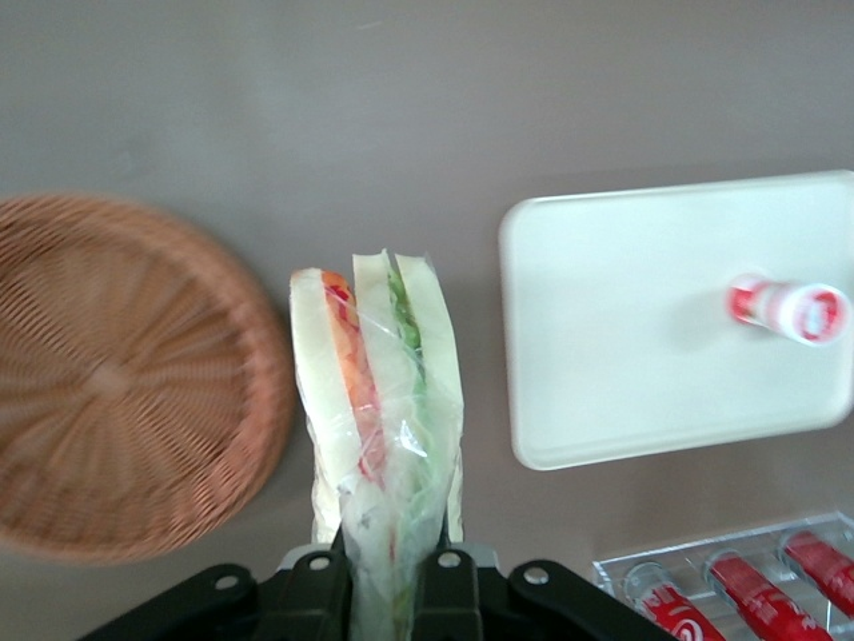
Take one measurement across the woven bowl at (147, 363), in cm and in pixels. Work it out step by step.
True span ~ 28.4 cm
Edge pixels: (147, 207), (147, 557)
Apparent span = 557 - 207 = 350 px
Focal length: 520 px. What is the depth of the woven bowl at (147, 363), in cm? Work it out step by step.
Distance from the camera = focal length * true span / apparent span = 520 * 28.4 / 350 = 42.2 cm
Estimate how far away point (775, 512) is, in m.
0.58
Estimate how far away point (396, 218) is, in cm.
45.4
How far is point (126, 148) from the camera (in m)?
0.41
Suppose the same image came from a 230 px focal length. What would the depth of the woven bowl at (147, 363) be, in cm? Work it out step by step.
Distance from the camera = focal length * true span / apparent span = 230 * 28.4 / 350 = 18.7 cm
